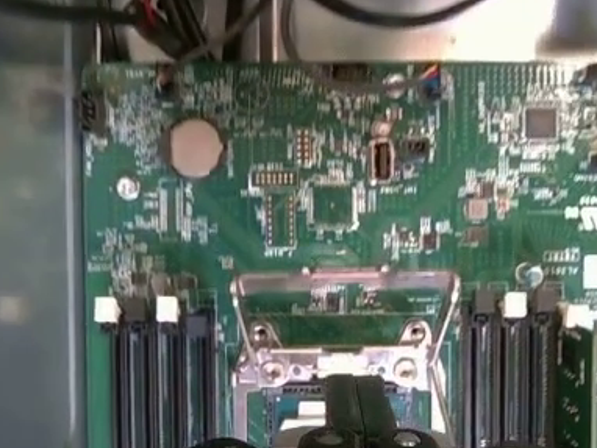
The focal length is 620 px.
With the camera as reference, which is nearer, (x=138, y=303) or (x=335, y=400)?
(x=335, y=400)

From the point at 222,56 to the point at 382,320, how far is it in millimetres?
114

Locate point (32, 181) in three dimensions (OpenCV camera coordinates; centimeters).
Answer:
(-8.0, -1.3, 18.6)

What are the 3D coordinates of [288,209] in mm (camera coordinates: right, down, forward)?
(-4, -5, 219)

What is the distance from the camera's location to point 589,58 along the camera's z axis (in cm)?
22.6

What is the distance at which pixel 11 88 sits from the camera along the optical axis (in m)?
0.170

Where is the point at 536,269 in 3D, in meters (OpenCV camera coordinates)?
(0.083, 0.016, 0.212)

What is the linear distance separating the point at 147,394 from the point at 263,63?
0.125 meters

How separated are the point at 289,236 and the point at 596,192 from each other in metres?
0.110

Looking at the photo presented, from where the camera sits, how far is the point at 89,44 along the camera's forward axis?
22.1 centimetres

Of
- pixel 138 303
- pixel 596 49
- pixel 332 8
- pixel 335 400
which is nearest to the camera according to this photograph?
pixel 335 400

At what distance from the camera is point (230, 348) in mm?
223

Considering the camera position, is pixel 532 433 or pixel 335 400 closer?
pixel 335 400

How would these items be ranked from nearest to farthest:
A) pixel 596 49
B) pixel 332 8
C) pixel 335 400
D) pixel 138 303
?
pixel 335 400 < pixel 332 8 < pixel 138 303 < pixel 596 49

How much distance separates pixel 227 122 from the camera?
21.8 cm

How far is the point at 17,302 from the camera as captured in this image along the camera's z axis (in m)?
0.178

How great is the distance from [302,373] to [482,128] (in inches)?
4.22

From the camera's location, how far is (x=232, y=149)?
218mm

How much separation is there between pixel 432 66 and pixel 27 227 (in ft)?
0.468

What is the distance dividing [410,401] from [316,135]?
100mm

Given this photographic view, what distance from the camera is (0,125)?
0.164 m

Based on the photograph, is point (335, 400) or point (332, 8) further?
point (332, 8)

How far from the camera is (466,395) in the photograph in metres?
0.219
